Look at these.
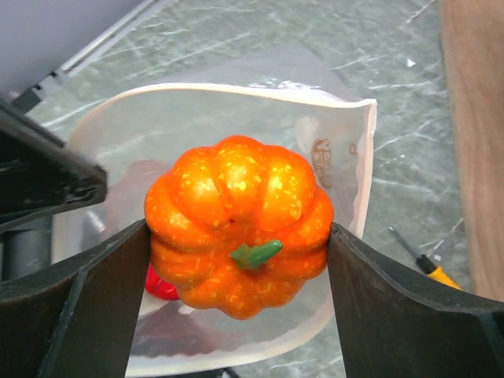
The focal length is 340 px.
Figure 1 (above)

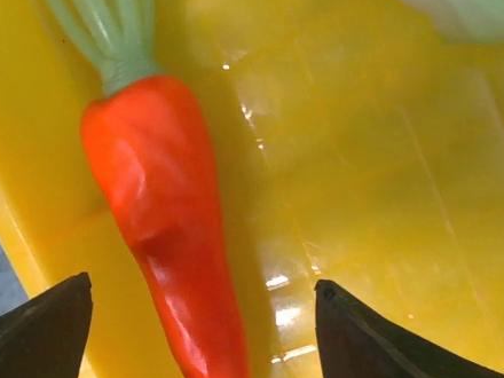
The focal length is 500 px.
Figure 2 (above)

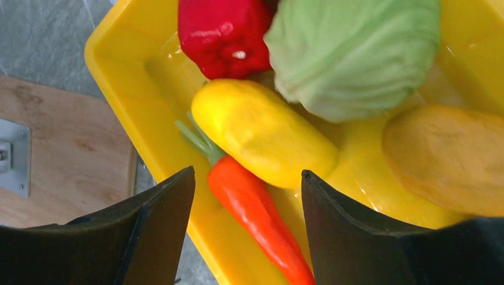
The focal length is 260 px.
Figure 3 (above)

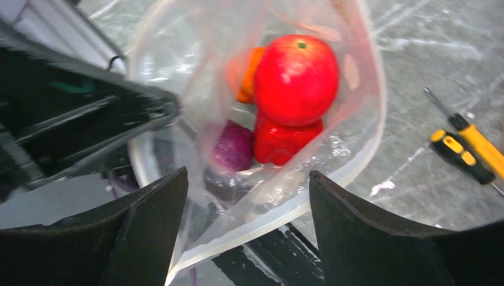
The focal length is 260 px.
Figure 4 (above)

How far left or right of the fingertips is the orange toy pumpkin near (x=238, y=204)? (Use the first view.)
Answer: 1 millimeter right or so.
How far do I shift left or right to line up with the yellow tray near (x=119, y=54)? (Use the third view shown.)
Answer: Something like 120 millimeters left.
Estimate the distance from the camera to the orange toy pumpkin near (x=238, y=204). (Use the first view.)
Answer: 124 millimeters or so.
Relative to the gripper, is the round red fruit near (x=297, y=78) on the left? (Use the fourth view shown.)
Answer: no
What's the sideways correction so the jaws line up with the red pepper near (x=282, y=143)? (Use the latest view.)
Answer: About 32 millimeters right, I think.
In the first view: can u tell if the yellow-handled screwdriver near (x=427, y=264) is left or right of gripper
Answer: The yellow-handled screwdriver near (x=427, y=264)? right.
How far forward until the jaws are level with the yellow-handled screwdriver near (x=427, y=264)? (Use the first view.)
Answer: That'd be 98 millimeters.
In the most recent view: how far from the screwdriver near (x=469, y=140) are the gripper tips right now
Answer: That's about 294 millimeters.
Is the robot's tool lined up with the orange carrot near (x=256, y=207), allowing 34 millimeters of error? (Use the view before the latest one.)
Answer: no
